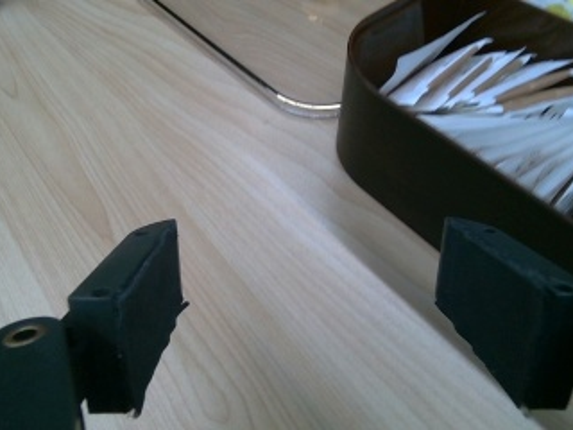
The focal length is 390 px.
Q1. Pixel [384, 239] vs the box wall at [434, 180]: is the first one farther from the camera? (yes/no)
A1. Yes

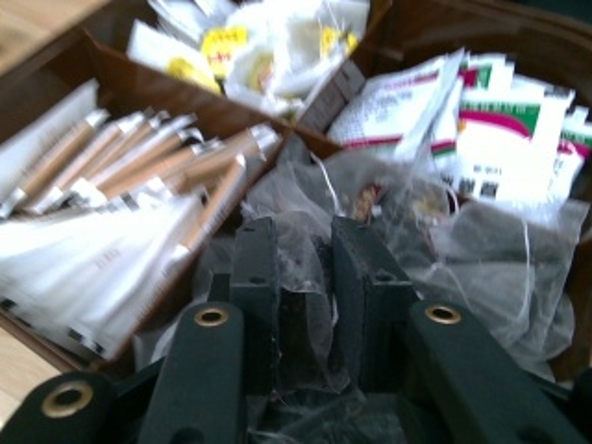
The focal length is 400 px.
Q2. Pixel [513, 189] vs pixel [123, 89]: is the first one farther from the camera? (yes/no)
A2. No

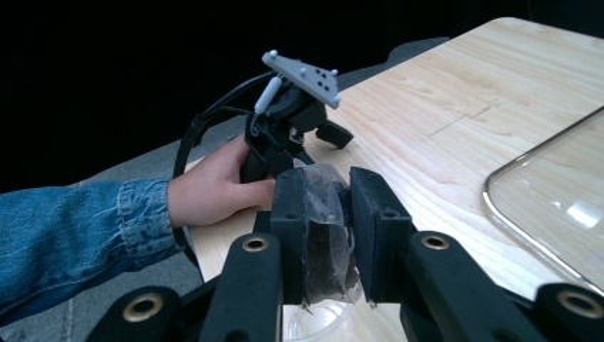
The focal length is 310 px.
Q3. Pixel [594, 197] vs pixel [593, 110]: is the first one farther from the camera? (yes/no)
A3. No

